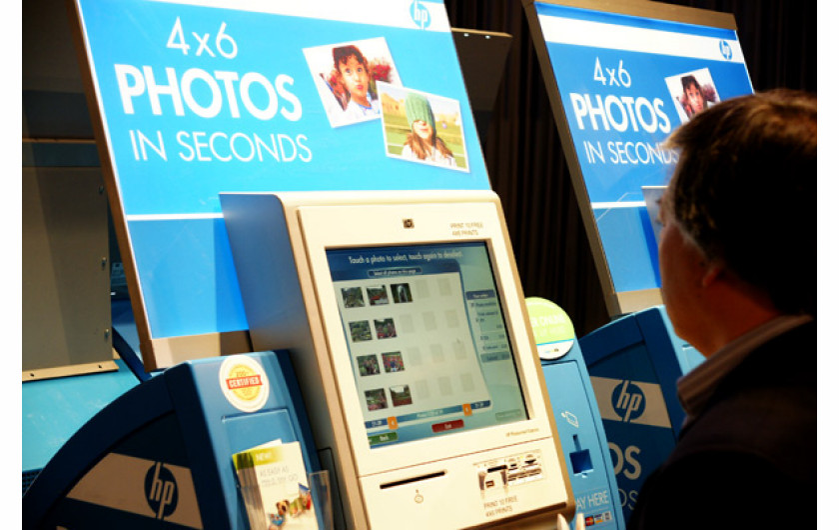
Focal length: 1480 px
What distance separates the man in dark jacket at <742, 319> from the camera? 5.2 ft.
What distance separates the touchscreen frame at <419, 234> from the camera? 6.8 ft.
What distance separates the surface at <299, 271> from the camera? 6.4 ft.
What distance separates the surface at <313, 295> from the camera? 6.4 ft.
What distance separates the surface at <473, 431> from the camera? 6.7 ft.
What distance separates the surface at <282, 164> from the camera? 7.3 ft.
